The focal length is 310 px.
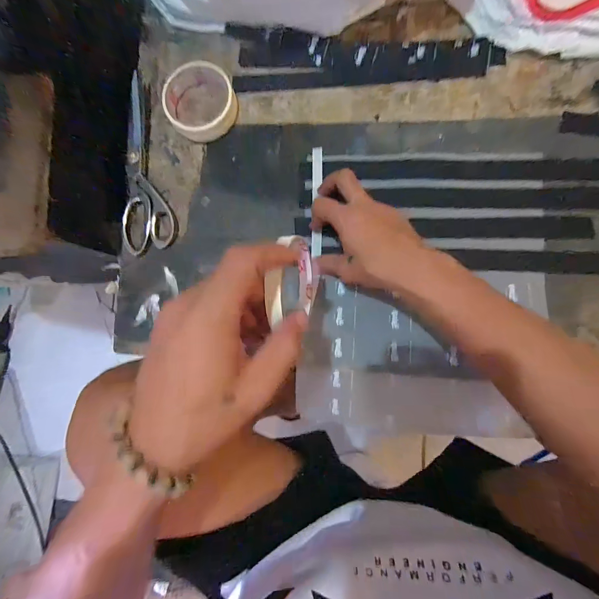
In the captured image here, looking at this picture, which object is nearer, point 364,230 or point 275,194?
point 364,230

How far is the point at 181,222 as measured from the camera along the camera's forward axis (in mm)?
400

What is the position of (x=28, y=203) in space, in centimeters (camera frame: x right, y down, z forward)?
(-33.9, -12.0, 38.5)

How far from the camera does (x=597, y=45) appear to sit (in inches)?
13.67

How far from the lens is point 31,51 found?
0.37 metres

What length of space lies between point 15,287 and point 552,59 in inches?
47.18

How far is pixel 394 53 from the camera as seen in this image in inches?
15.18

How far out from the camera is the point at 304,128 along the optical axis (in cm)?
39.1

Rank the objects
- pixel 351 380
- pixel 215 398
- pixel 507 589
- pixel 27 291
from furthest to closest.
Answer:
1. pixel 27 291
2. pixel 351 380
3. pixel 507 589
4. pixel 215 398

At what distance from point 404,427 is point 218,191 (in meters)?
0.64

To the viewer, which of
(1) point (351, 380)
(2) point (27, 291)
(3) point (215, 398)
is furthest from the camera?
(2) point (27, 291)

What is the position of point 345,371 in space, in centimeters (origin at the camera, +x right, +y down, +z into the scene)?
(5.2, 8.2, 35.2)

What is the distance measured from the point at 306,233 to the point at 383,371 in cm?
18.7

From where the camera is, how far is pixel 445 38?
1.243 feet

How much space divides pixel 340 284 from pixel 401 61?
0.29m

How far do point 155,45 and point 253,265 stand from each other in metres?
0.44

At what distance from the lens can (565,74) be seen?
0.36 m

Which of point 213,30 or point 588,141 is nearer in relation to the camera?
point 588,141

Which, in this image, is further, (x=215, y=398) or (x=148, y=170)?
(x=148, y=170)

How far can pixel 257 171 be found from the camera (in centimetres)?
39.3

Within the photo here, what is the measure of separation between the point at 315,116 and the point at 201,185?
17.1cm

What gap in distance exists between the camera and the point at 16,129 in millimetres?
365

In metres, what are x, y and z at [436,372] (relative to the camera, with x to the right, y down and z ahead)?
(0.150, 0.080, 0.337)
